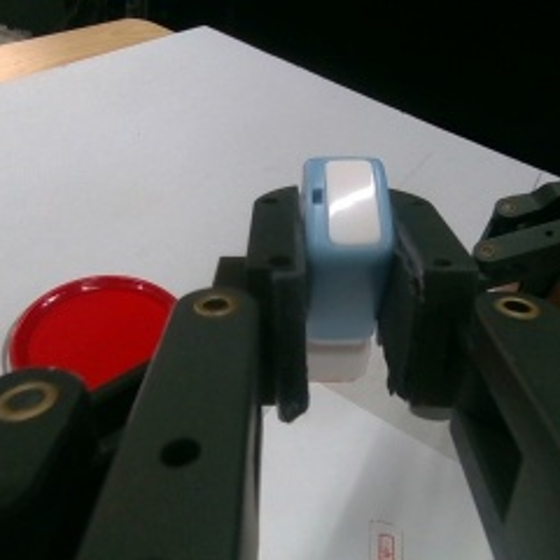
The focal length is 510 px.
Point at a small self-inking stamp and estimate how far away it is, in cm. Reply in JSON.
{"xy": [346, 190], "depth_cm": 10.0}
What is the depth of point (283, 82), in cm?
49.7
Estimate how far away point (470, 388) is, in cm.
8.0
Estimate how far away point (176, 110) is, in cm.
41.0
